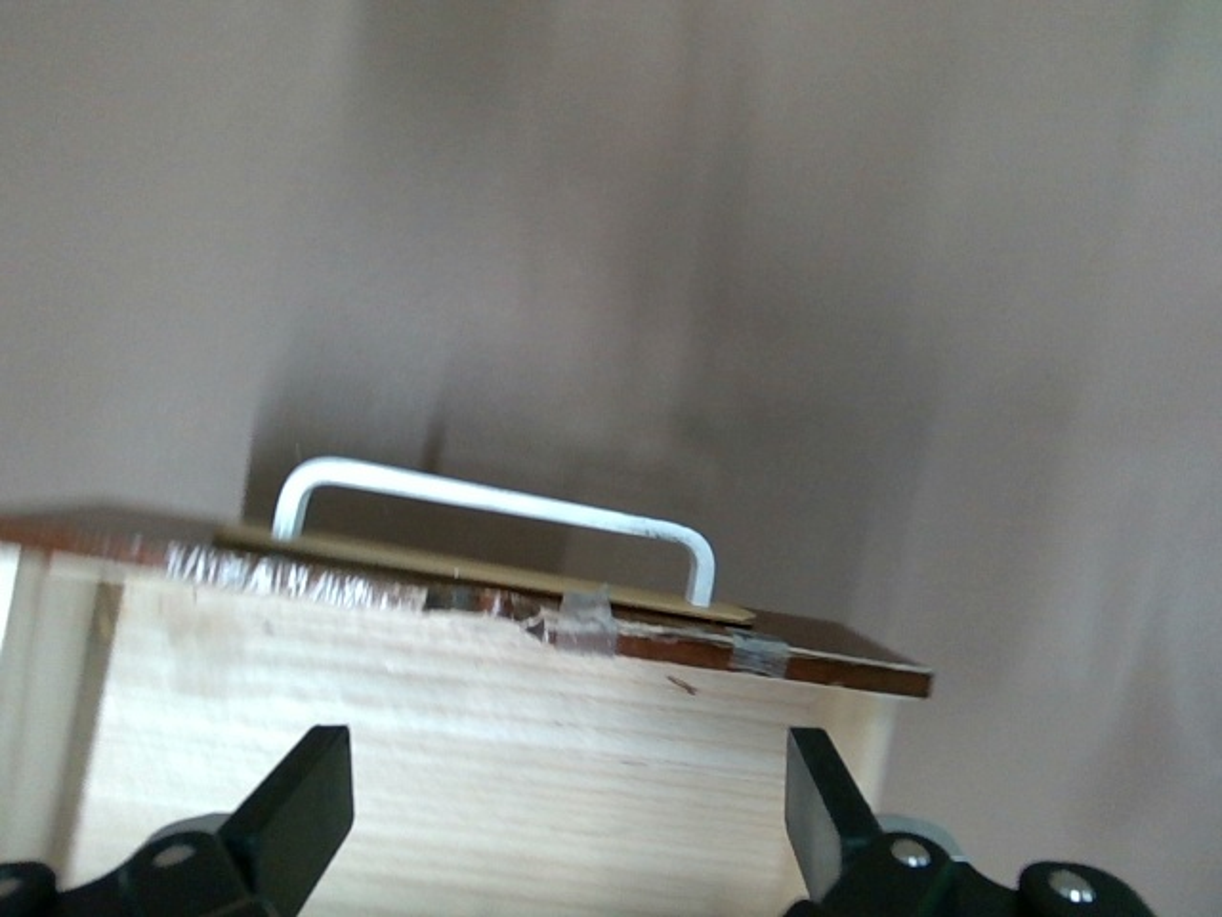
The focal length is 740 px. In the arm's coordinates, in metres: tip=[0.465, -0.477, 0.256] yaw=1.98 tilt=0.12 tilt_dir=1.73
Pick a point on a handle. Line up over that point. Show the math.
Handle: pixel (291, 497)
Where the gripper would land: (555, 613)
Error right in the picture ≈ -0.118 m
Error up in the picture ≈ 0.029 m
Picture right, in the arm's axes = (cos(yaw), sin(yaw)) = (cos(1.98), sin(1.98)) = (-0.398, 0.917)
Picture up, in the arm's axes = (-sin(yaw), cos(yaw)) = (-0.917, -0.398)
Move = error right × picture right + error up × picture up = -0.118 × (-0.398, 0.917) + 0.029 × (-0.917, -0.398) = (0.020, -0.120) m
Goal = tip + move = (0.465, -0.477) + (0.020, -0.120) = (0.485, -0.597) m
Distance to move = √(0.020² + (-0.120)²) = 0.122 m
Already lined up (within 0.02 m)? 0.122 ≥ 0.02, so no
